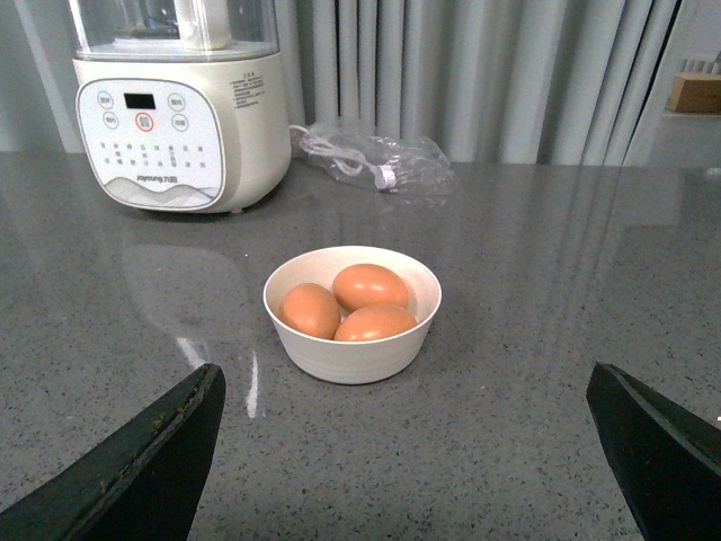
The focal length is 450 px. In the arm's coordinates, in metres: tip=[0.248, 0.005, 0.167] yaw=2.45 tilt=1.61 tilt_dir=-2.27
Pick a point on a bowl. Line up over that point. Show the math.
Bowl: pixel (352, 363)
Where the gripper would land: below the picture
Gap right in the picture ≈ -0.015 m
Gap up in the picture ≈ 0.136 m
Picture right, in the arm's axes = (cos(yaw), sin(yaw)) = (cos(2.45), sin(2.45)) = (-0.770, 0.638)
Picture up, in the arm's axes = (-sin(yaw), cos(yaw)) = (-0.638, -0.770)
Move = gap right · picture right + gap up · picture up = -0.015 · (-0.770, 0.638) + 0.136 · (-0.638, -0.770) = (-0.075, -0.114) m
Goal = tip + move = (0.248, 0.005) + (-0.075, -0.114) = (0.173, -0.109) m
Distance to move = √((-0.075)² + (-0.114)²) = 0.136 m
Lined up before moving (within 0.02 m)? 0.136 ≥ 0.02, so no
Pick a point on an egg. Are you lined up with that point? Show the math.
Egg: pixel (309, 310)
Where the gripper would land: below the picture
Gap right in the picture ≈ -0.043 m
Gap up in the picture ≈ 0.168 m
Picture right, in the arm's axes = (cos(yaw), sin(yaw)) = (cos(2.45), sin(2.45)) = (-0.770, 0.638)
Picture up, in the arm's axes = (-sin(yaw), cos(yaw)) = (-0.638, -0.770)
Move = gap right · picture right + gap up · picture up = -0.043 · (-0.770, 0.638) + 0.168 · (-0.638, -0.770) = (-0.074, -0.157) m
Goal = tip + move = (0.248, 0.005) + (-0.074, -0.157) = (0.174, -0.152) m
Distance to move = √((-0.074)² + (-0.157)²) = 0.174 m
Lined up (within 0.02 m)? 0.174 ≥ 0.02, so no
